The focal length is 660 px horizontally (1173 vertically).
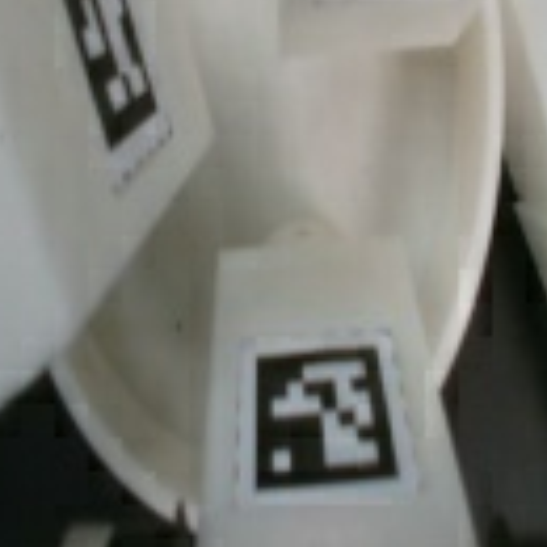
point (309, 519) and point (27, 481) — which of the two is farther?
point (27, 481)

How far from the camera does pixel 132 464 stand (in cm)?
13.7

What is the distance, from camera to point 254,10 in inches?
5.90

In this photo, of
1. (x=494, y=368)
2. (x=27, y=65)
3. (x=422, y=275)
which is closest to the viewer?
(x=27, y=65)

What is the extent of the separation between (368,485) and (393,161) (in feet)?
0.258

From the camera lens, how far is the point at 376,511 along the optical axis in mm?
82

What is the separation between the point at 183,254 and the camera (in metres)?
0.155

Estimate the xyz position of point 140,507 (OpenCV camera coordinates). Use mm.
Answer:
(-34, 33, 172)

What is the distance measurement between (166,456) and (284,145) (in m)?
0.047

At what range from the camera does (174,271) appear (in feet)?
0.509

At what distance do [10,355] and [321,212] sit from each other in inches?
3.69

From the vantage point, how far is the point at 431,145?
0.154 metres

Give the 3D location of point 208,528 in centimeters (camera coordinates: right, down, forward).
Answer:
(-0.8, 1.8, 8.4)

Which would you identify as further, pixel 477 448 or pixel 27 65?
pixel 477 448

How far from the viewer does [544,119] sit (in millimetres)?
140

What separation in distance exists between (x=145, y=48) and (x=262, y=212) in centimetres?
5.1

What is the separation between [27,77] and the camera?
0.246 ft

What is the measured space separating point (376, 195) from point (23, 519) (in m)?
0.099

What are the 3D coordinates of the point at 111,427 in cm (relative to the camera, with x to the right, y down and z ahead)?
(-3.3, 1.8, 13.8)

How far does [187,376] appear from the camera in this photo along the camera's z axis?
0.156 m

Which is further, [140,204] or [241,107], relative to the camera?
[241,107]

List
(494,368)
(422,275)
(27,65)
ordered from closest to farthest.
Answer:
(27,65)
(422,275)
(494,368)
